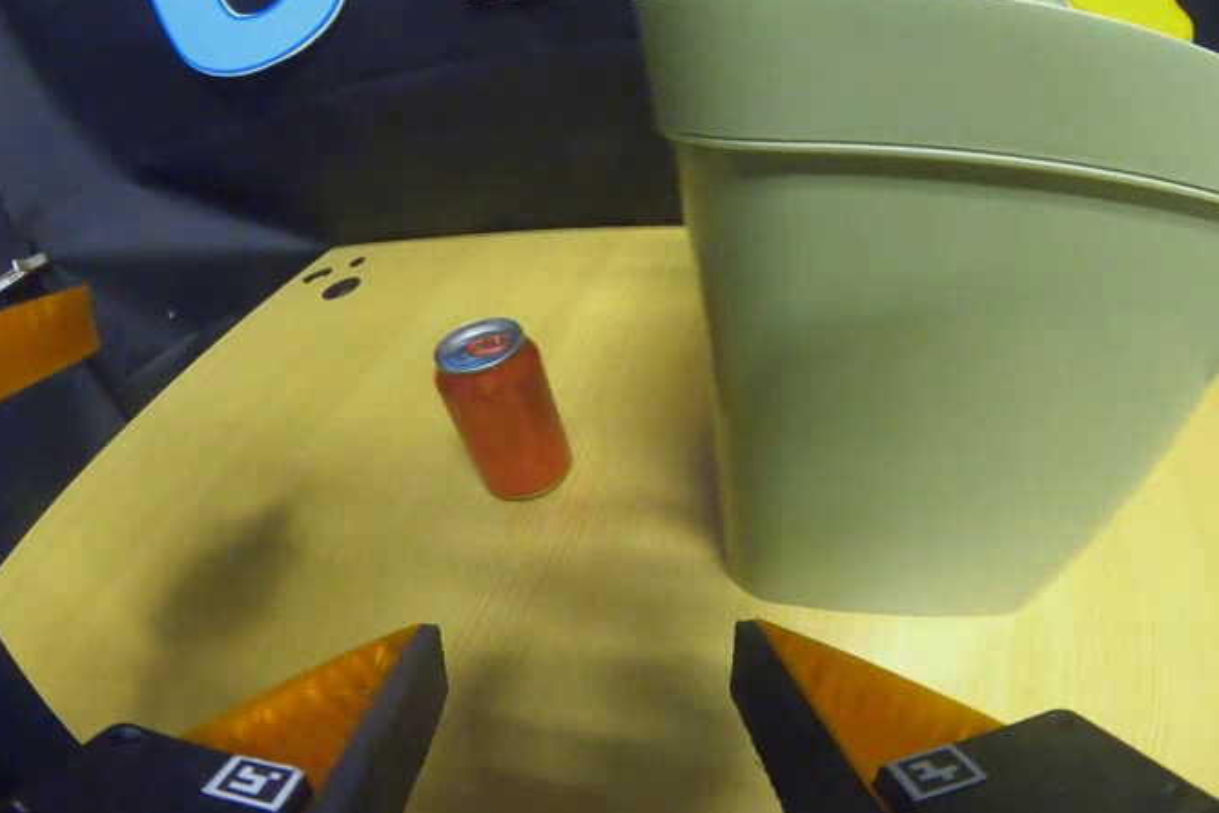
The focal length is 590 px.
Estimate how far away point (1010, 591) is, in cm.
20.2
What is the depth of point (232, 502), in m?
0.416
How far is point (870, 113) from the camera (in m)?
0.101
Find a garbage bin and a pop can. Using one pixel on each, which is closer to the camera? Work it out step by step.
Garbage bin: pixel (961, 338), depth ~ 13.3 cm
Pop can: pixel (501, 411), depth ~ 31.6 cm
Compare the depths: 13.3 < 31.6
Closer to the camera: garbage bin
